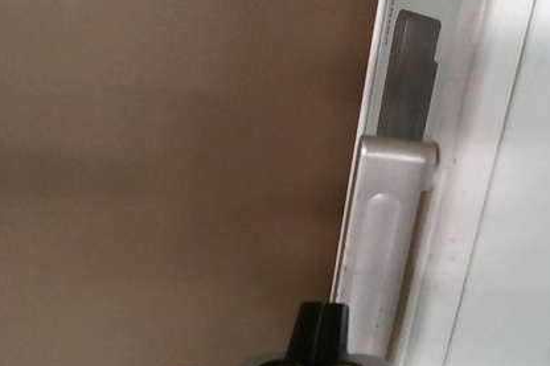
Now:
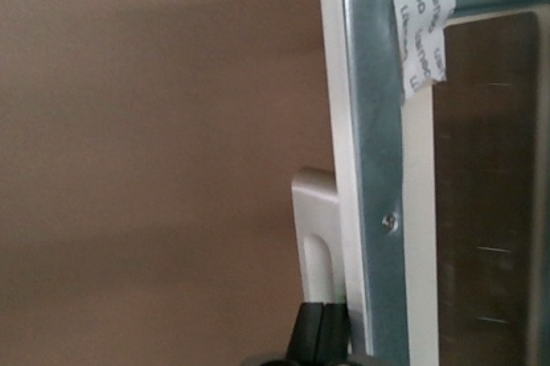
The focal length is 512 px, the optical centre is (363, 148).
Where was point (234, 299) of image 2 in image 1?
[92, 191]
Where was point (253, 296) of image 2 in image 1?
[109, 192]
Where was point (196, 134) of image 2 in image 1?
[82, 43]
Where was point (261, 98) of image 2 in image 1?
[143, 26]
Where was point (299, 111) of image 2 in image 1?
[174, 44]
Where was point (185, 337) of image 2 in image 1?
[43, 216]
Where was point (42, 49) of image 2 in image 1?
out of view
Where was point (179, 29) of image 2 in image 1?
out of view
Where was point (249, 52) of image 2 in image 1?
out of view
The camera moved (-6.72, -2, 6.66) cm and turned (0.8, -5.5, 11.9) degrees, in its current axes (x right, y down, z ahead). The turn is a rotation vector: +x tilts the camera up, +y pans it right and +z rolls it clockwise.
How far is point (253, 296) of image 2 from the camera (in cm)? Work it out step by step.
Match in image 1: (109, 192)
Lens distortion: small
Without the rotation = (109, 192) rotated by (-0.8, 5.5, -11.9) degrees = (181, 242)
Parallax in x = 181 - 253 = -72 px
Pixels from centre = 181 - 363 = -182 px
Depth = (focal length * move right - pixels from centre * move ahead) / parallax = (512 * (-6.72) - (-182) * 6.66) / (-72) = (-3440.64 - (-1212.12)) / (-72) = -2228.52 / (-72) = 31.0 cm
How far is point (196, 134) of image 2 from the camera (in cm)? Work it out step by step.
Match in image 1: (82, 43)
Lens distortion: small
Without the rotation = (82, 43) rotated by (-0.8, 5.5, -11.9) degrees = (129, 107)
Parallax in x = 129 - 196 = -67 px
Pixels from centre = 129 - 363 = -234 px
Depth = (focal length * move right - pixels from centre * move ahead) / parallax = (512 * (-6.72) - (-234) * 6.66) / (-67) = (-3440.64 - (-1558.44)) / (-67) = -1882.2 / (-67) = 28.1 cm
